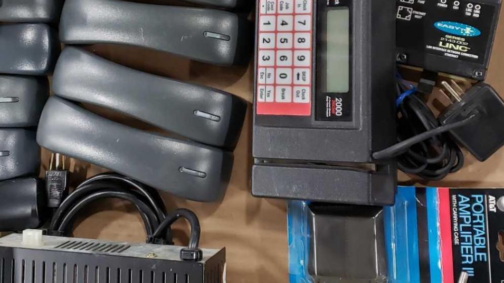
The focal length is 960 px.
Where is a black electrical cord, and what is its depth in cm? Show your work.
Pixel: (130, 196)
Endpoints: (65, 198), (197, 220)
Apparent size = sqrt((197 - 65)**2 + (220 - 198)**2) = 134 px
Physical size ~ 12.5 cm
Depth = focal length * physical size / apparent size = 960 * 12.5 / 134 = 89.6 cm
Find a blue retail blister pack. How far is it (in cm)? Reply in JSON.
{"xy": [411, 246], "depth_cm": 84.5}
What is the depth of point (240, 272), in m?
0.894
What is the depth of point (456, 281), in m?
0.837
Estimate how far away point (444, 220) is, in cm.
84.4
